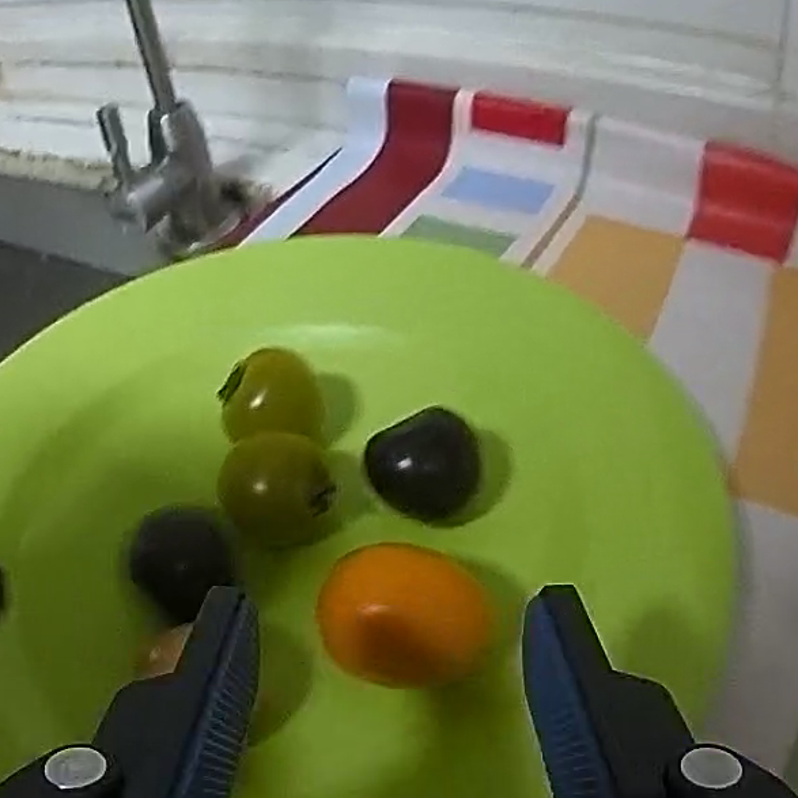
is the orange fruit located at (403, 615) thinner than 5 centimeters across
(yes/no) Yes
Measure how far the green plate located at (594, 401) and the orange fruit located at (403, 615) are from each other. 8.5 centimeters
